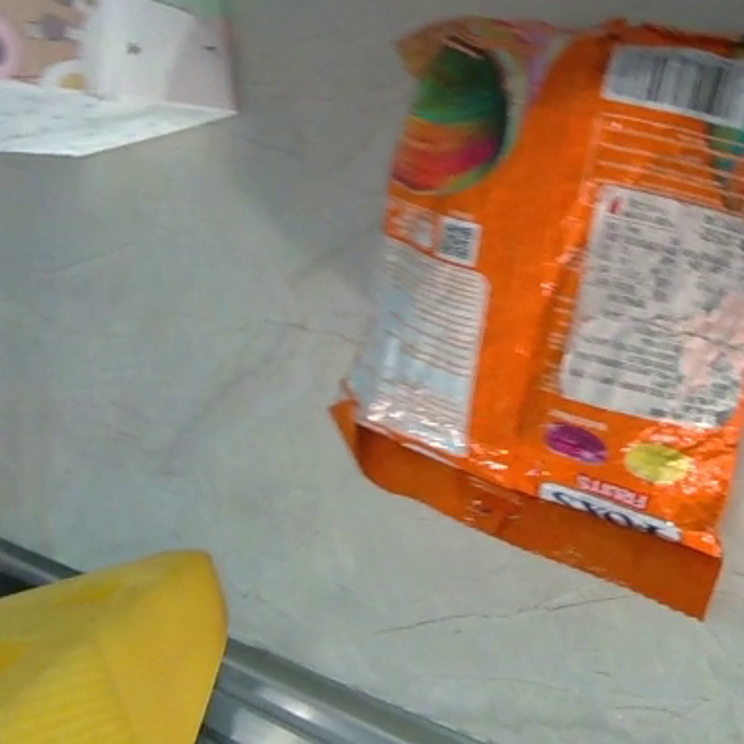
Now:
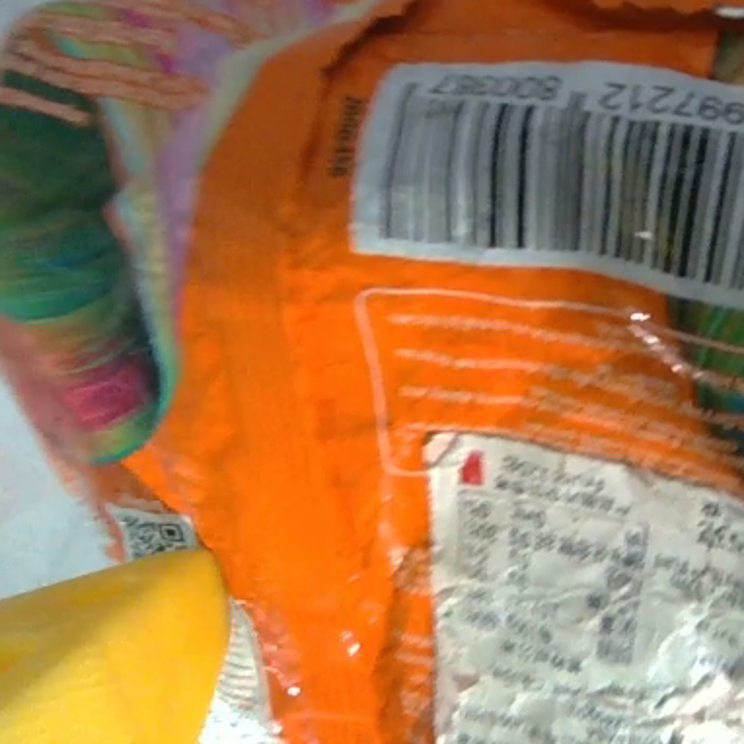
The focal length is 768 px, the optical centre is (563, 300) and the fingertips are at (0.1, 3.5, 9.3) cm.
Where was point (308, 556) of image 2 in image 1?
[533, 244]
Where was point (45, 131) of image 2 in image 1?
[465, 58]
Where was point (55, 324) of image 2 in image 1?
[461, 125]
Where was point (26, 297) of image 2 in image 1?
[451, 114]
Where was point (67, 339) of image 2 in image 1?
[463, 132]
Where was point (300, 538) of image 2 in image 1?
[534, 233]
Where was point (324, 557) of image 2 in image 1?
[540, 245]
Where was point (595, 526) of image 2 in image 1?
[660, 234]
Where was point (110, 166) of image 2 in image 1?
[498, 69]
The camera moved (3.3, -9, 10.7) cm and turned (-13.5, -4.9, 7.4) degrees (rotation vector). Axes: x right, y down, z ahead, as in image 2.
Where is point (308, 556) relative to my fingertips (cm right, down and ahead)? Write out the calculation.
Match in image 1: (533, 244)
Lens distortion: small
Without the rotation = (533, 244) rotated by (13.5, 4.9, -7.4) degrees = (580, 56)
Parallax in y = 56 - 556 = -500 px
Pixels from centre = 56 - 300 = -244 px
Depth = (focal length * move down - pixels from centre * move ahead) / parallax = (768 * (-9) - (-244) * 10.7) / (-500) = (-6912 - (-2610.8)) / (-500) = -4301.2 / (-500) = 8.6 cm
Right of the camera = (x - centre x) * depth / focal length = (308 - 563) * 8.6 / 768 = -2.9 cm
Down from the camera = (y - centre y) * depth / focal length = (556 - 300) * 8.6 / 768 = 2.9 cm
From the fingertips = (right, down, depth) - fingertips = (-2.9, 2.9, 8.6) - (0.1, 3.5, 9.3) = (-3.0, -0.6, -0.7) cm
Is that point where the fingertips would close? maybe
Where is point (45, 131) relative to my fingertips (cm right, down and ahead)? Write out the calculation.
Match in image 1: (465, 58)
Lens distortion: small
Without the rotation = (465, 58) rotated by (13.5, 4.9, -7.4) degrees = (478, -145)
Parallax in x = 478 - 45 = 433 px
Pixels from centre = 478 - 563 = -85 px
Depth = (focal length * move right - pixels from centre * move ahead) / parallax = (768 * 3.3 - (-85) * 10.7) / 433 = (2534.4 - (-909.5)) / 433 = 3443.9 / 433 = 8.0 cm
Right of the camera = (x - centre x) * depth / focal length = (45 - 563) * 8.0 / 768 = -5.4 cm
Down from the camera = (y - centre y) * depth / focal length = (131 - 300) * 8.0 / 768 = -1.8 cm
From the fingertips = (right, down, depth) - fingertips = (-5.4, -1.8, 8.0) - (0.1, 3.5, 9.3) = (-5.5, -5.3, -1.3) cm
Is that point where the fingertips would close? no
